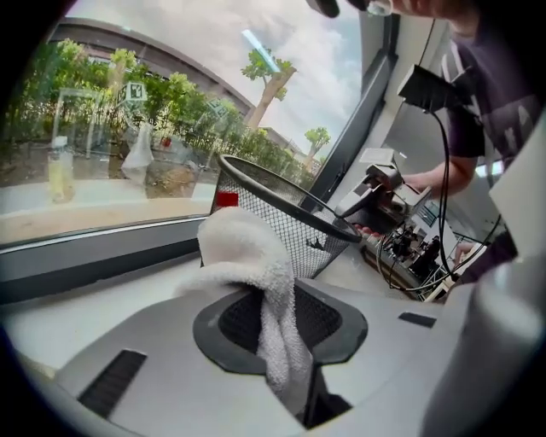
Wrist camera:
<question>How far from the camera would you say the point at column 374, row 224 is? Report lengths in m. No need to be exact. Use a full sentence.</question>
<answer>The distance between the lens and the point at column 374, row 224 is 0.21 metres.</answer>
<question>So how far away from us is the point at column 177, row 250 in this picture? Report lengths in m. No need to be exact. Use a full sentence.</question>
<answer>Looking through the camera, the point at column 177, row 250 is about 0.25 metres away.</answer>
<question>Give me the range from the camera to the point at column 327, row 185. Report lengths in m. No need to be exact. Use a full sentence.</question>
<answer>Measured from the camera, the point at column 327, row 185 is 1.07 metres away.</answer>
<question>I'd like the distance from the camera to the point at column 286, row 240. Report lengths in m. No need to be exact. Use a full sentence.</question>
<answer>From where the picture was taken, the point at column 286, row 240 is about 0.13 metres away.</answer>
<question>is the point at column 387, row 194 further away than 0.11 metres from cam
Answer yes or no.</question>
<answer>yes</answer>
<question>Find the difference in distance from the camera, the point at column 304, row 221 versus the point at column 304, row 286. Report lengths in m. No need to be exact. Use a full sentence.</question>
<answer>The additional distance from the camera to the point at column 304, row 221, beyond the point at column 304, row 286, is 0.04 metres.</answer>
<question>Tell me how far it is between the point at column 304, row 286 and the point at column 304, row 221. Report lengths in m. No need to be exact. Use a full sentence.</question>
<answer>The distance from the point at column 304, row 286 to the point at column 304, row 221 is 0.06 metres.</answer>
